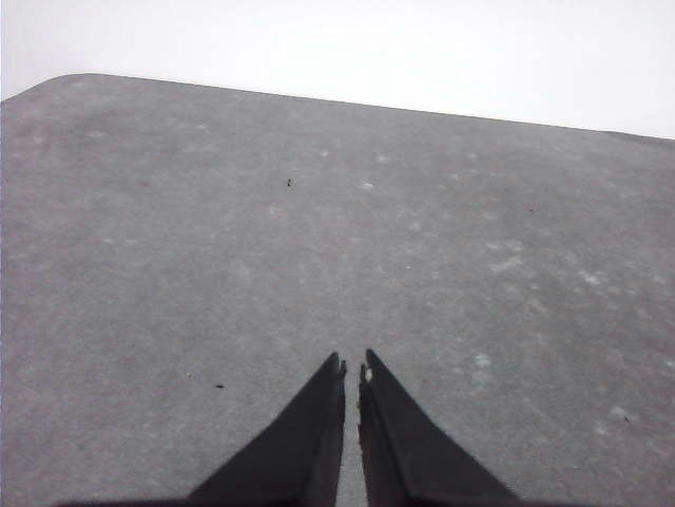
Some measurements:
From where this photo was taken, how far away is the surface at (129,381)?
24.8 centimeters.

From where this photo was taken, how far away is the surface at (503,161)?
57.8 centimeters.

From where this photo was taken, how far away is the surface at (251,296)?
31.6 centimeters.

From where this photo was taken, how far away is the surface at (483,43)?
66.3 centimeters.

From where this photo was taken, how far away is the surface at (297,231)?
39.0 centimeters.

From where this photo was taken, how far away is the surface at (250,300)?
31.2 centimeters.

